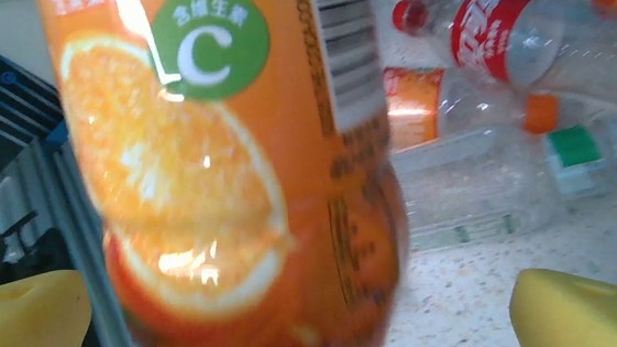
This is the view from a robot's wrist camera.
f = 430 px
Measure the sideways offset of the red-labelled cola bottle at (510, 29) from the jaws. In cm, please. Roughly 13 centimetres right.
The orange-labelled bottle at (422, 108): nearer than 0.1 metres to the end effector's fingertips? No.
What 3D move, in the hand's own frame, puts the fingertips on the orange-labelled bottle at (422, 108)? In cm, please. Move the gripper 8 centimetres right, 4 centimetres down and 20 centimetres forward.
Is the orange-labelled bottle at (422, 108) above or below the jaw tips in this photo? In the photo, the orange-labelled bottle at (422, 108) is above the jaw tips.
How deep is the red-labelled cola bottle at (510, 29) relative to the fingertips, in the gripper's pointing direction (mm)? Around 201 millimetres forward.
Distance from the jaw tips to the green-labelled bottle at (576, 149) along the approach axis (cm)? 13 centimetres or so.
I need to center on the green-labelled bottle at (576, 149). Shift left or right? Right, no doubt.
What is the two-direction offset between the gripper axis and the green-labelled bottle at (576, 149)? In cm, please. The sideways and vertical offset from the gripper's axis to the green-labelled bottle at (576, 149) is 15 centimetres right and 4 centimetres down.
